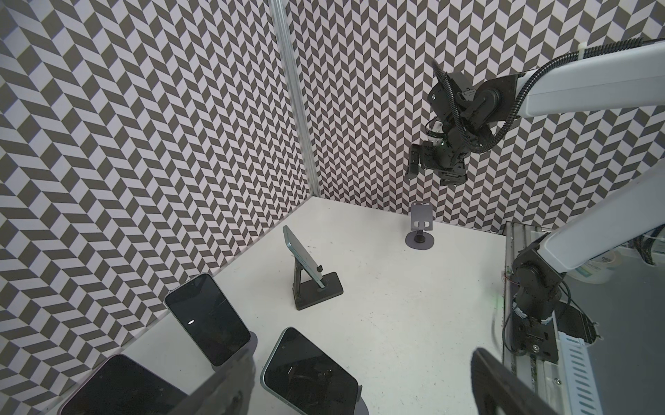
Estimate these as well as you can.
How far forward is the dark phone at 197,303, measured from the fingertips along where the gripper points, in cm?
23.8 centimeters.
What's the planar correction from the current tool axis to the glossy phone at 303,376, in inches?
Left 2.6 inches and down 8.2 inches.
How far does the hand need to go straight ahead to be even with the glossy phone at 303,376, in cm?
12.5 centimeters.
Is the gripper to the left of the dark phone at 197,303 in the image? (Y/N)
N.
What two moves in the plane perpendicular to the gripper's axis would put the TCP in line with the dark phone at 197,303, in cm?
Left 26.7 centimeters and down 20.0 centimeters.
